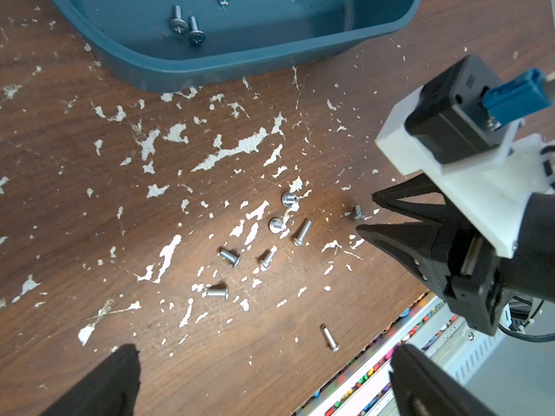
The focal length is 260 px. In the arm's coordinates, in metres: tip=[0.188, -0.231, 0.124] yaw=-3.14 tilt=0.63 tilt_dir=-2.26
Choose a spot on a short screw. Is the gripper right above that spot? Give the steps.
Short screw: at (234, 258)
Going straight down, the gripper lands at: (198, 282)
Error right in the picture ≈ 0.025 m
Error up in the picture ≈ 0.016 m
Picture right, in the arm's axes = (cos(yaw), sin(yaw)) = (cos(-3.14), sin(-3.14)) = (-1.000, -0.002)
Picture up, in the arm's axes = (-sin(yaw), cos(yaw)) = (0.002, -1.000)
Move = error right × picture right + error up × picture up = 0.025 × (-1.000, -0.002) + 0.016 × (0.002, -1.000) = (-0.025, -0.016) m
Goal = tip + move = (0.188, -0.231) + (-0.025, -0.016) = (0.163, -0.247) m
Distance to move = √((-0.025)² + (-0.016)²) = 0.030 m
Lined up (within 0.02 m)? 0.030 ≥ 0.02, so no
